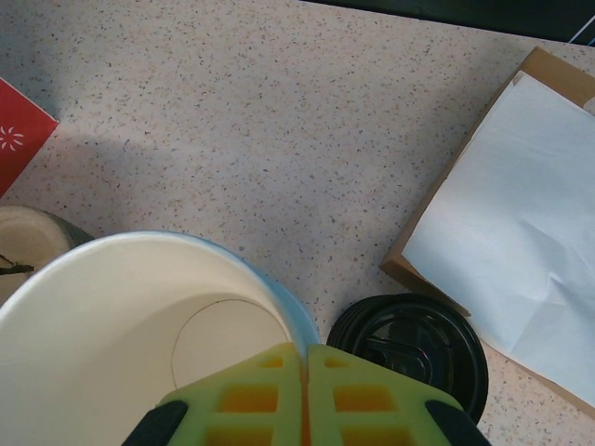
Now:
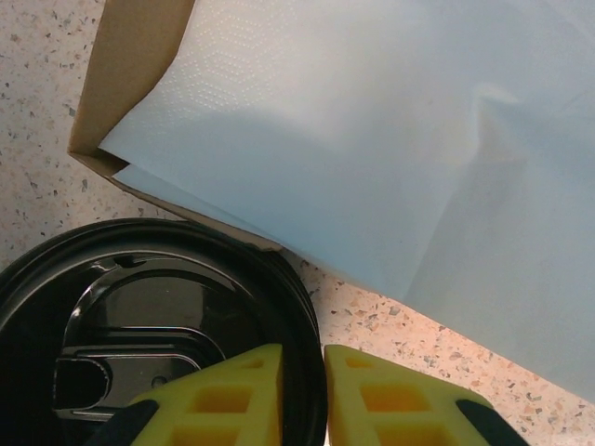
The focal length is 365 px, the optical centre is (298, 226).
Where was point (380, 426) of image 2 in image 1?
on the gripper
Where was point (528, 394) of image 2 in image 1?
[546, 430]
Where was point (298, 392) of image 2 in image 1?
[480, 375]
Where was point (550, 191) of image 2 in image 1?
[575, 320]
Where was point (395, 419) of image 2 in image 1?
on the gripper
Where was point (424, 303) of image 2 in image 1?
[520, 355]
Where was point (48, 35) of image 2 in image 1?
[330, 181]
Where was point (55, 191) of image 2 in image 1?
[312, 257]
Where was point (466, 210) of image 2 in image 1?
[541, 319]
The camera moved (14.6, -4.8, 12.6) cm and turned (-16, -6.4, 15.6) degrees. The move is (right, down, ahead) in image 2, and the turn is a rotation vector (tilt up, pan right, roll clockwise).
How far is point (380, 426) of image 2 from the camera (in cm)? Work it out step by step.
Match in image 1: it moves with the camera, so can't triangulate
Depth by eye ≈ 5.6 cm
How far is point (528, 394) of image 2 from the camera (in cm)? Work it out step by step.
Match in image 1: (546, 430)
Lens distortion: small
With the camera's turn undone = (546, 430) rotated by (16, 6.4, -15.6) degrees = (619, 248)
Disparity in y = 248 - 394 = -146 px
Pixels from centre = 248 - 226 = 22 px
Depth = (focal length × move down - pixels from centre × move ahead) / disparity = (365 × (-4.8) - 22 × 12.6) / (-146) = (-1752 - 277.2) / (-146) = -2029.2 / (-146) = 13.9 cm
